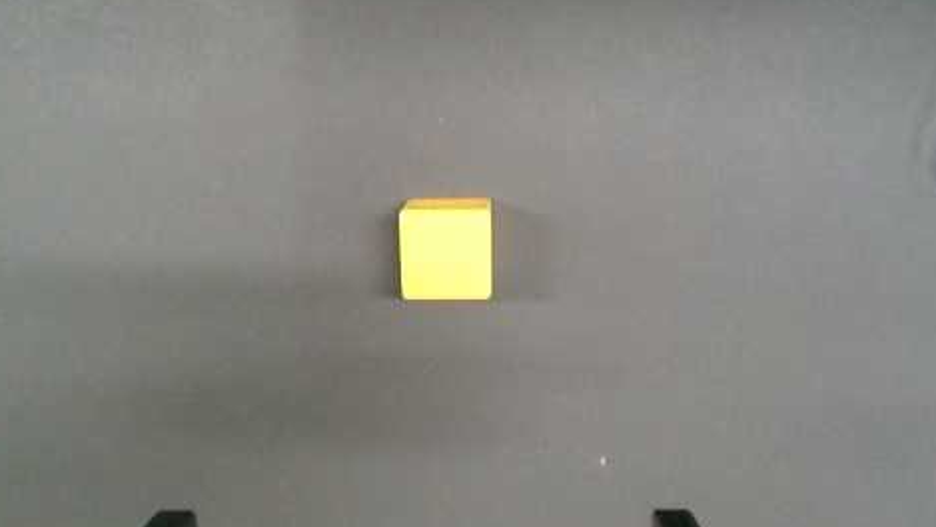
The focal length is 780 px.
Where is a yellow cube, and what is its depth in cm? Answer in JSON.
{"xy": [444, 232], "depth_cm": 41.1}
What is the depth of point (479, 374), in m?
0.48
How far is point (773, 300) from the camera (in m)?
0.47
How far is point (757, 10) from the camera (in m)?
0.44
